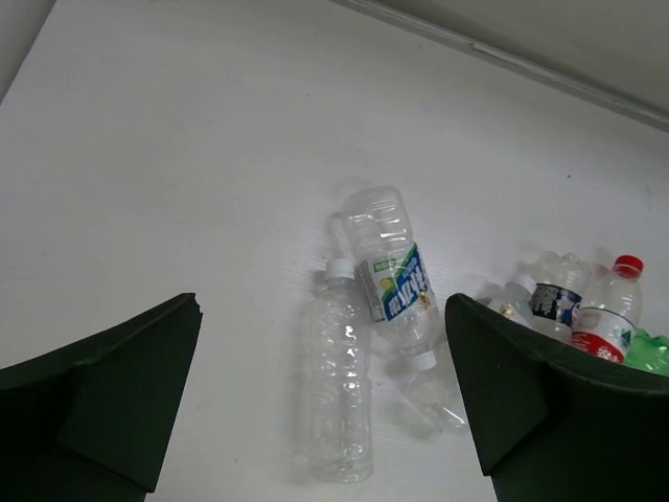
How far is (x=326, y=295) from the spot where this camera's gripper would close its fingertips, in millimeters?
305

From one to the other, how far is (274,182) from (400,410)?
11.50 inches

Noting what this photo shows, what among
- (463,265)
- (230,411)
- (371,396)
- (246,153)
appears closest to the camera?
(230,411)

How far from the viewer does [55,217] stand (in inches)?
16.12

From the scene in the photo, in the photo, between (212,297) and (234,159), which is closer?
(212,297)

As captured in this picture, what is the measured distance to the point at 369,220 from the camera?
0.43 m

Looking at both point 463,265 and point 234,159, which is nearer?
point 234,159

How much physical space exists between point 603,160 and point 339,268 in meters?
0.46

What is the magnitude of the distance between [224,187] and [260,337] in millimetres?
171

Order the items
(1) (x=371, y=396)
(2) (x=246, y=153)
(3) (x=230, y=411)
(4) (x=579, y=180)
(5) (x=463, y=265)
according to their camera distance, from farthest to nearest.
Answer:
(4) (x=579, y=180) > (5) (x=463, y=265) > (2) (x=246, y=153) > (1) (x=371, y=396) > (3) (x=230, y=411)

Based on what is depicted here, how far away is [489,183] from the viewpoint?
546 mm

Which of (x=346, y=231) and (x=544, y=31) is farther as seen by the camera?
(x=544, y=31)

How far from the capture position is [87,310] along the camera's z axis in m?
0.40

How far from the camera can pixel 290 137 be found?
19.39 inches

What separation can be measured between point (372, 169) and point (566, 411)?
0.46m

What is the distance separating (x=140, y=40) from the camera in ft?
1.57

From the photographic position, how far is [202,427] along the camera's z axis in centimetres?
39.6

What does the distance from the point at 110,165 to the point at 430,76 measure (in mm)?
424

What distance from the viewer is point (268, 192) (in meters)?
0.47

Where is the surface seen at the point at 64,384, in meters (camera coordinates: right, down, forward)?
(-0.053, 0.025, 0.078)

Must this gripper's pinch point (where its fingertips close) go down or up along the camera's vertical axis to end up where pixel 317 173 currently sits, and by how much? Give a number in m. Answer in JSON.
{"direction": "up", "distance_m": 0.116}

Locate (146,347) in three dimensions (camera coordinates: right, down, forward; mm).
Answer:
(-52, 25, 110)

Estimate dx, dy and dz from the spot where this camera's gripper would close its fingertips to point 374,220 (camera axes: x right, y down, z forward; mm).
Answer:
(45, -55, 279)

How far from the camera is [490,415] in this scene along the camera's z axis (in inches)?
4.20

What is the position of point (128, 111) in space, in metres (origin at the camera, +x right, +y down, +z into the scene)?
(-0.234, -0.162, 0.453)

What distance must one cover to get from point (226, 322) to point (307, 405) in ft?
0.40

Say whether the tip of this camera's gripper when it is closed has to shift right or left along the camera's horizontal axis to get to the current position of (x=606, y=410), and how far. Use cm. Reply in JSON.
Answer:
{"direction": "right", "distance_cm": 4.6}
